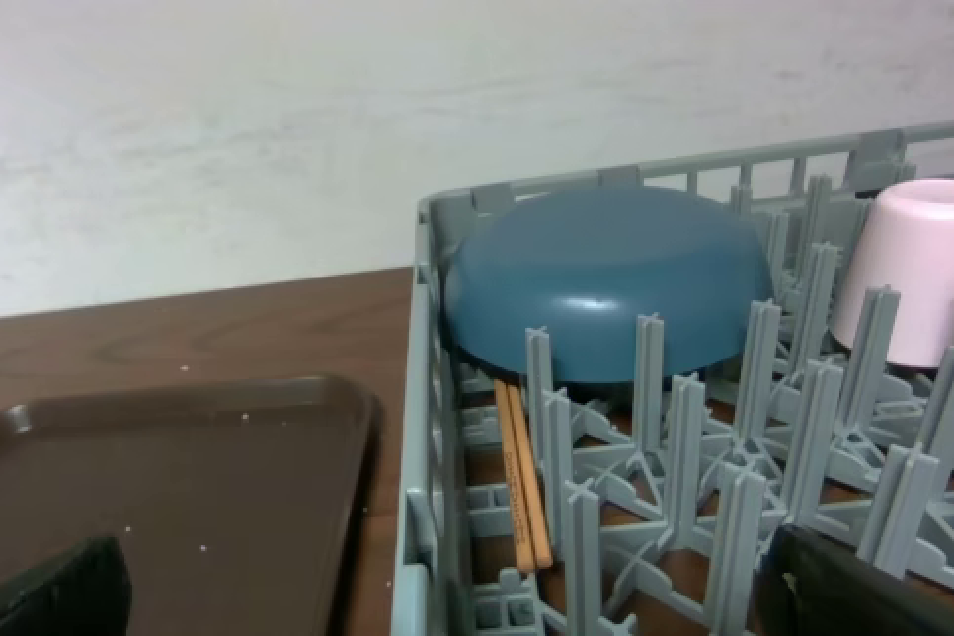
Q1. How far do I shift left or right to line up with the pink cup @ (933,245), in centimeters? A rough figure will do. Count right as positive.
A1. 25

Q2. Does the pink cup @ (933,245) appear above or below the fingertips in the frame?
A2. above

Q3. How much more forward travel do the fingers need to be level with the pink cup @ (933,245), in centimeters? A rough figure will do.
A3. 24

